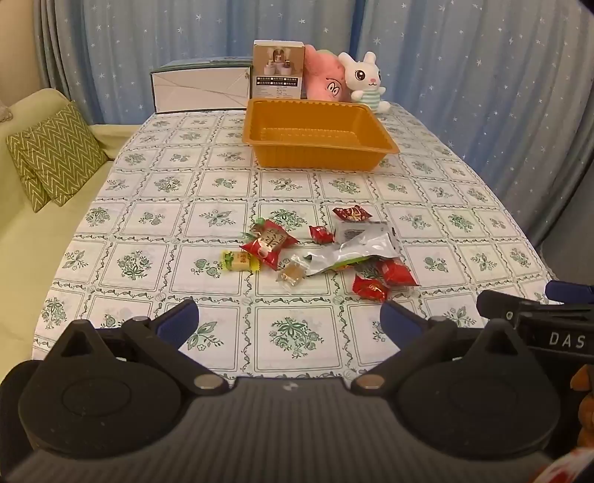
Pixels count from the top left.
Operator: Give me the depth of the pink plush. (Use 'missing' if it's out of view.)
Robot: Roughly 66.4 cm.
Operator: At which pixel can you see a white box, and how far away, in centimetres? (Use 'missing' if it's out of view.)
Robot: <201, 91>, 63.0 cm
